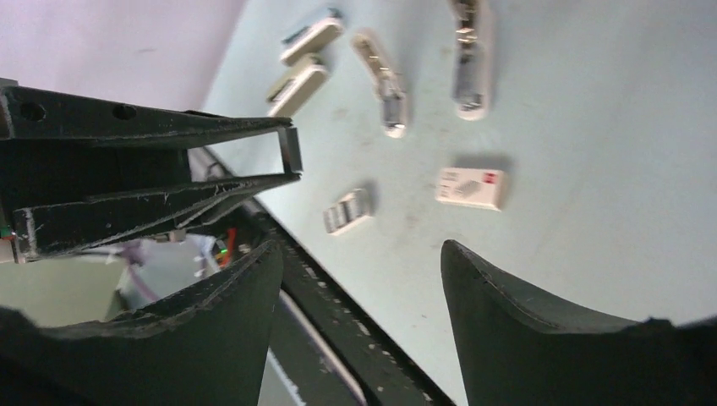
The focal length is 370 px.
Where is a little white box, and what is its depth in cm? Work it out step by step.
Position in the image: (470, 187)
Opposite edges: (438, 182), (503, 191)
Apparent size = √((503 - 438)² + (191 - 182)²) = 66 px
Physical size ≈ 5.6 cm
Depth = focal length · physical size / apparent size = 370 · 5.6 / 66 = 31.4 cm
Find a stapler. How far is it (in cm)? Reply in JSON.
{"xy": [470, 68], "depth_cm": 31.4}
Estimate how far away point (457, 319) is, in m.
0.12
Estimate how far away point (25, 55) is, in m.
0.57
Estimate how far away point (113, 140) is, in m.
0.17
